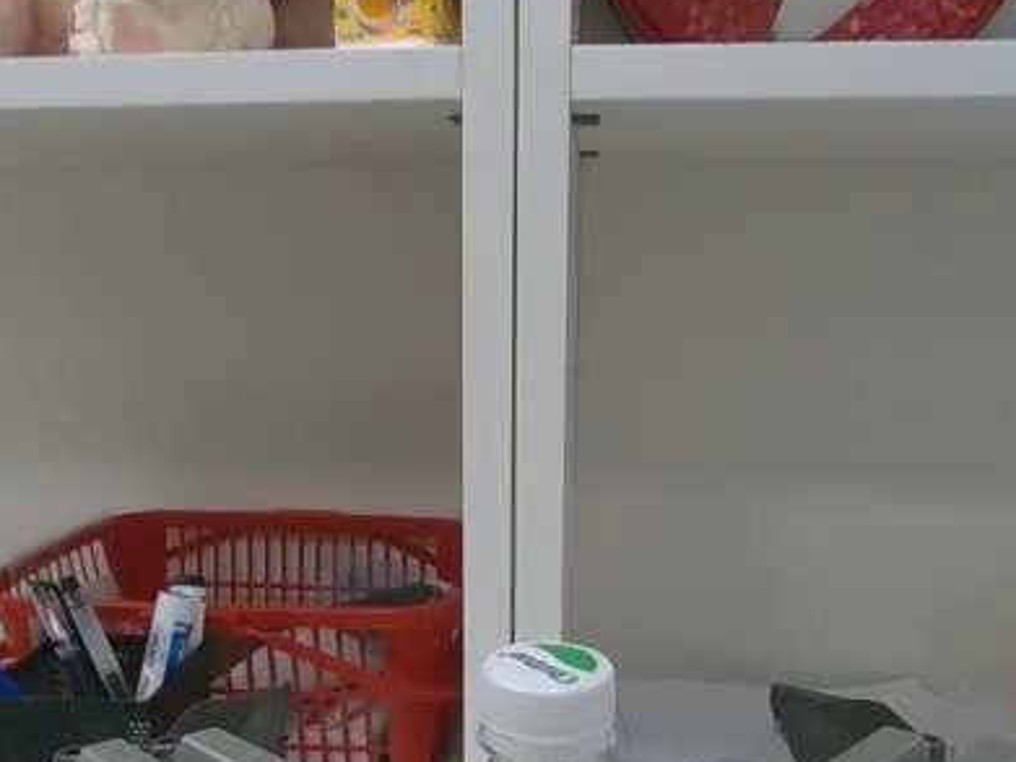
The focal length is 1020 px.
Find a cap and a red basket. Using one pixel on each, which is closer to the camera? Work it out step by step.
Cap: at (544, 690), depth ~ 22.9 cm
Red basket: at (372, 672), depth ~ 46.1 cm
Depths: 22.9 < 46.1
Closer: cap
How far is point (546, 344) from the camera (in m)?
0.369
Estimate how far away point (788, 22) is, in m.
0.485
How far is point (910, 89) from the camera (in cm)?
34.0
